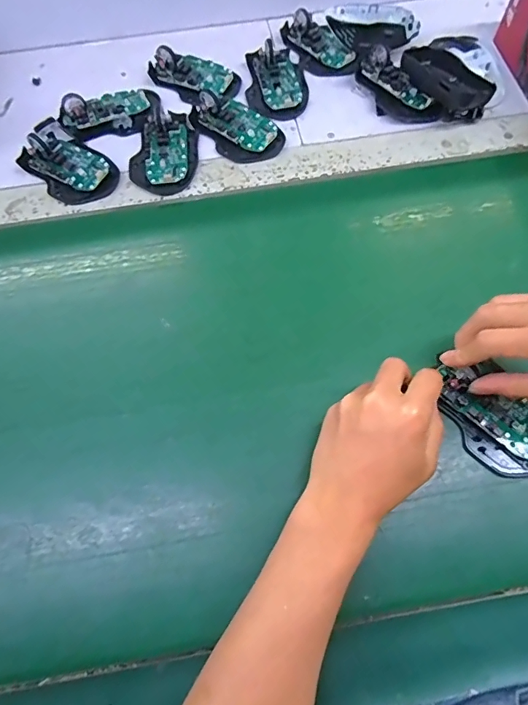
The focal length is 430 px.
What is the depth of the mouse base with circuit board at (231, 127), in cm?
48.4
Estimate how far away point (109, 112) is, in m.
0.483
